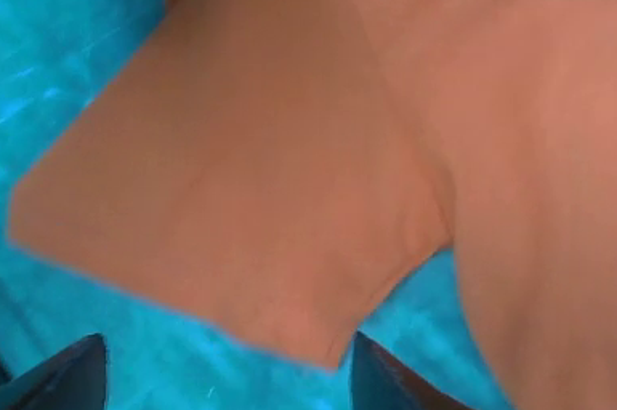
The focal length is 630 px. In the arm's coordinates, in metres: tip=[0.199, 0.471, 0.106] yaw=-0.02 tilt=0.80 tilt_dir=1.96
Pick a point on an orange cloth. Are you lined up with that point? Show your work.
Orange cloth: pixel (380, 80)
Where the gripper would land if it went straight down: (328, 290)
Gap right in the image ~ 0.018 m
Gap up in the image ~ 0.072 m
Image right, in the arm's axes = (cos(yaw), sin(yaw)) = (cos(-0.02), sin(-0.02)) = (1.000, -0.020)
Image up, in the arm's axes = (-sin(yaw), cos(yaw)) = (0.020, 1.000)
Move = gap right * image right + gap up * image up = 0.018 * (1.000, -0.020) + 0.072 * (0.020, 1.000) = (0.019, 0.072) m
New position = tip + move = (0.199, 0.471) + (0.019, 0.072) = (0.218, 0.543) m
Length of the move = sqrt(0.019**2 + 0.072**2) = 0.074 m
Lined up (within 0.02 m)? 0.074 >= 0.02, so no
